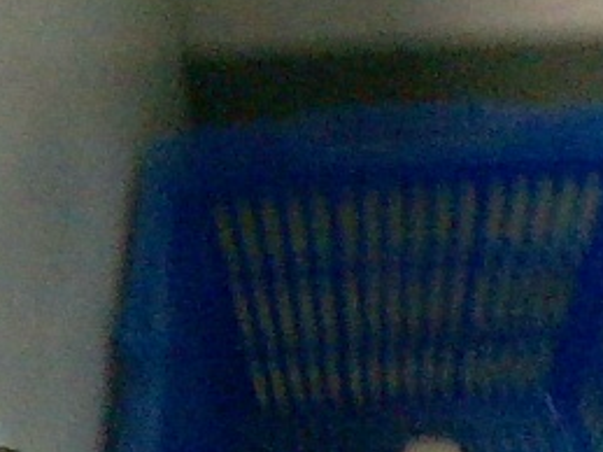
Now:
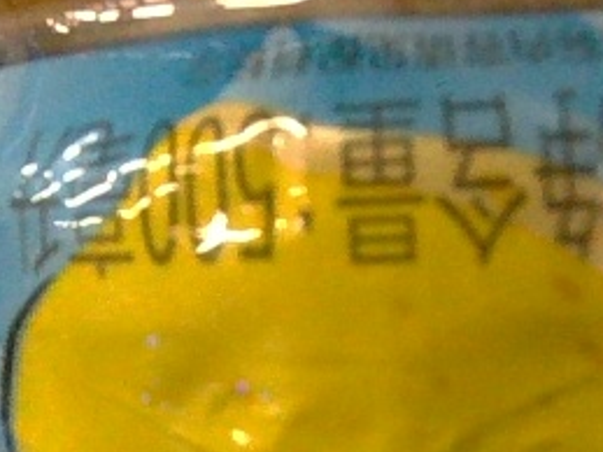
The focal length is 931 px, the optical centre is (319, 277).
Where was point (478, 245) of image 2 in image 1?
moved
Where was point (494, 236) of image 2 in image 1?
moved
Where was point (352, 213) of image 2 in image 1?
moved
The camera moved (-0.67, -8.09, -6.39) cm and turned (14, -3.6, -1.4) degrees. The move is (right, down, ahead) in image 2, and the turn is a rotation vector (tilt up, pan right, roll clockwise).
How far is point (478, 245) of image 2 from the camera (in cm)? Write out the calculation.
Match in image 1: it moved, so can't triangulate
Depth ≈ 8.1 cm
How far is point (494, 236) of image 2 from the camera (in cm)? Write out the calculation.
Match in image 1: it moved, so can't triangulate
Depth ≈ 8.2 cm
